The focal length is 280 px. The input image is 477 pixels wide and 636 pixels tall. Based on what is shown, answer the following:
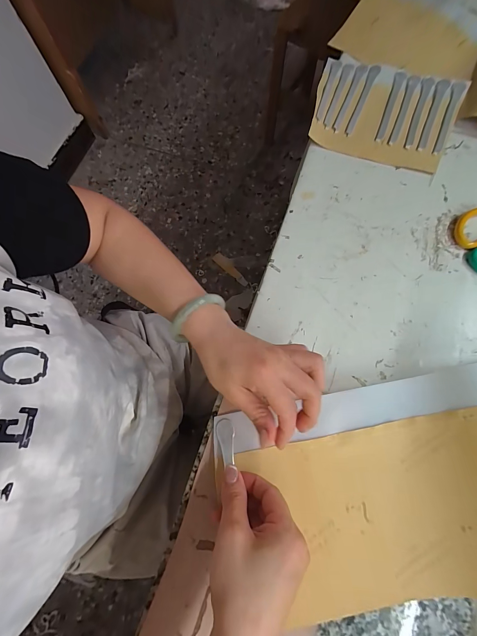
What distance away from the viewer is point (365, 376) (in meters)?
0.34

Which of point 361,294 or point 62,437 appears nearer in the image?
point 62,437

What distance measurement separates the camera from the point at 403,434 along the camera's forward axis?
289 millimetres

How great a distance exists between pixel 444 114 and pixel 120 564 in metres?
0.81

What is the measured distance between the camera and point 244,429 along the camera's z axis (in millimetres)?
297

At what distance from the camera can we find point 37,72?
1.09 m

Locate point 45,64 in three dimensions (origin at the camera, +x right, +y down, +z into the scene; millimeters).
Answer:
(-735, -965, 1065)

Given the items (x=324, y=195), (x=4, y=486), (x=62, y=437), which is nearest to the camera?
(x=4, y=486)

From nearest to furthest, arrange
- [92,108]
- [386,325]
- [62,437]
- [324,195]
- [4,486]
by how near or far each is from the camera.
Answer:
[4,486], [62,437], [386,325], [324,195], [92,108]

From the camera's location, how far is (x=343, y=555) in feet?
0.87

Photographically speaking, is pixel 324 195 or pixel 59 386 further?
pixel 324 195

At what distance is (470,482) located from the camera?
0.26 metres

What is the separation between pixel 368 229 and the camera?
0.40 metres

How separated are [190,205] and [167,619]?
1310 mm

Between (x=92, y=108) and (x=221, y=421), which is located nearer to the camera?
(x=221, y=421)

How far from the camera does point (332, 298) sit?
0.37 m

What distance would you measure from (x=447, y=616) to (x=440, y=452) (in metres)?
0.14

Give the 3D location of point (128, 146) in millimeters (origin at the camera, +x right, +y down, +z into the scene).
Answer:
(-546, -848, 1387)

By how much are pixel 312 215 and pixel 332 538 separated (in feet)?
1.27

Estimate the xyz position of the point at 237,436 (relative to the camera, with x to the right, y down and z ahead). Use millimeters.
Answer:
(-1, 124, 295)

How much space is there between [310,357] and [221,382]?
0.291 ft

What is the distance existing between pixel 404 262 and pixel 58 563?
0.46 metres

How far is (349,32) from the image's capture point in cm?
51.7
